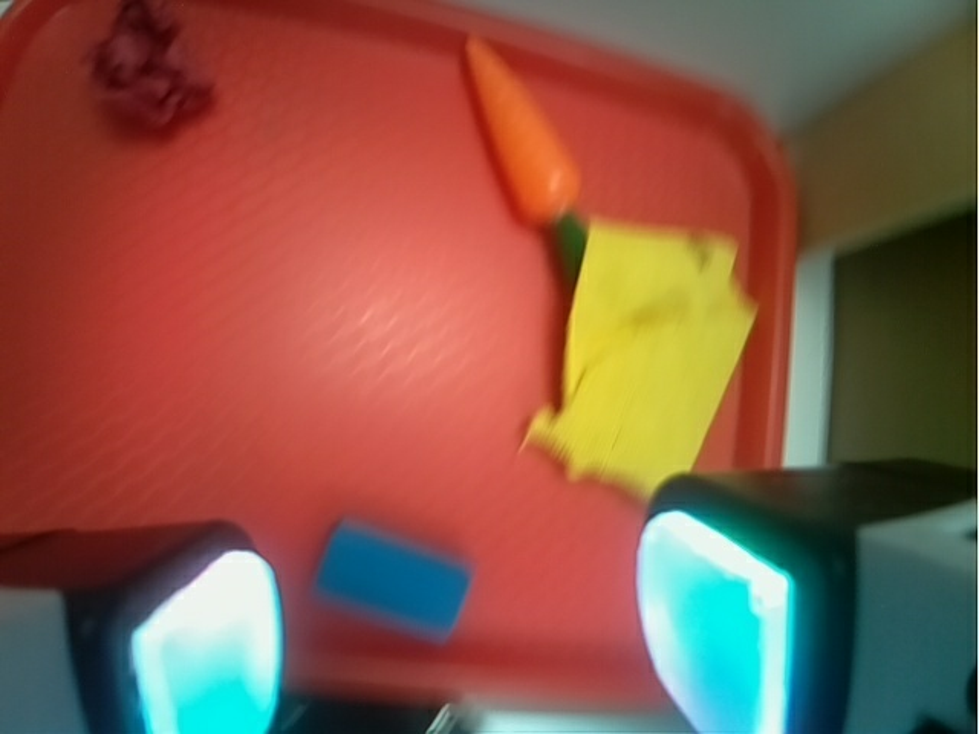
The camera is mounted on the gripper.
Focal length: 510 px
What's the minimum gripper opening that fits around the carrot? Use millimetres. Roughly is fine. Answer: 27 mm
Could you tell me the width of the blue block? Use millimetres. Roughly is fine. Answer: 38 mm
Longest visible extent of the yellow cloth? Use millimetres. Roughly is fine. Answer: 123 mm
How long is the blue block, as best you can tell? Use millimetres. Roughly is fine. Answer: 61 mm
